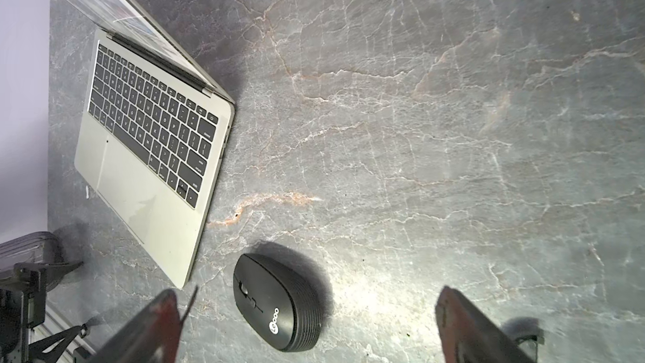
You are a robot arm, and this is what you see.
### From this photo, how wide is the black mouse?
Around 6.1 centimeters.

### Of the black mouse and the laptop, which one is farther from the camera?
The laptop.

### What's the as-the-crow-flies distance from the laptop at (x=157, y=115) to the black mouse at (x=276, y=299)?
Around 24.9 centimeters.

